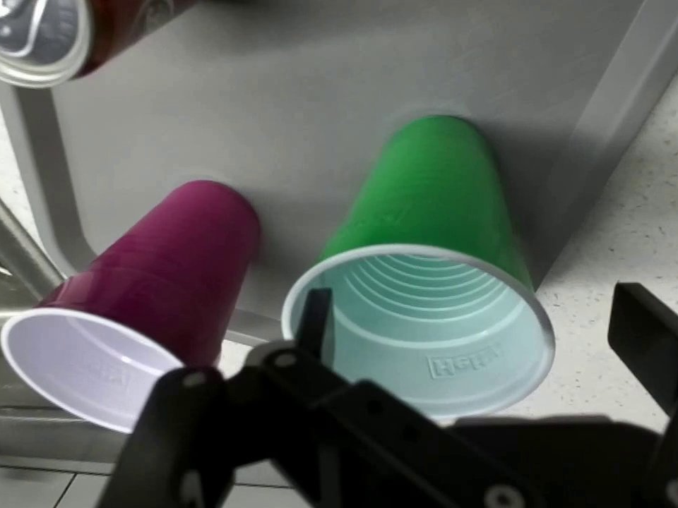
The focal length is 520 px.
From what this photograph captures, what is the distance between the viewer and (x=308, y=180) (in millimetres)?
288

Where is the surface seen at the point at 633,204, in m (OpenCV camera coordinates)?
(0.152, -0.026, 0.256)

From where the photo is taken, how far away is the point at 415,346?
22.2cm

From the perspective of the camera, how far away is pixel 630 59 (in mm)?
204

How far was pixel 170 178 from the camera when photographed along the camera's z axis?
12.21 inches

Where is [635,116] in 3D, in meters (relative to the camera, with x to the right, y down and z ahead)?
(0.125, -0.058, 0.209)

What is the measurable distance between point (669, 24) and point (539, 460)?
0.184 m

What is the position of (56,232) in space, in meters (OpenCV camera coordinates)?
(-0.181, -0.014, 0.345)

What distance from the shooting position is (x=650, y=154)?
0.776 feet

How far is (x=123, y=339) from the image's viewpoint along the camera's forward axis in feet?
0.935

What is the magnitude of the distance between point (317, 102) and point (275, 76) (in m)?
0.023

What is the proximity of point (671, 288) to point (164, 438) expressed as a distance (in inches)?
11.53

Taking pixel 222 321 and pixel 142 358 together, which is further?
pixel 142 358

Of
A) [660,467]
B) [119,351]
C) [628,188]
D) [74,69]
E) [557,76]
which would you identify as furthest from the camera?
[119,351]

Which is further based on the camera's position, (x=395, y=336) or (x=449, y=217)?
(x=395, y=336)

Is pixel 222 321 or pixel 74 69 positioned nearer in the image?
pixel 74 69

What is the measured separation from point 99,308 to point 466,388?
148mm

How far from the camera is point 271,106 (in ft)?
0.865

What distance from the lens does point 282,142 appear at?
276 mm

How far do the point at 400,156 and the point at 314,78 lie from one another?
6.6 cm

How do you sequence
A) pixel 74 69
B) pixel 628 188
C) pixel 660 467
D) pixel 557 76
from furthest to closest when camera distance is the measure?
pixel 628 188, pixel 557 76, pixel 74 69, pixel 660 467

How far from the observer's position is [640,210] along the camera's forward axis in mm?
257

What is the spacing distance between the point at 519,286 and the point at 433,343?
0.079 metres
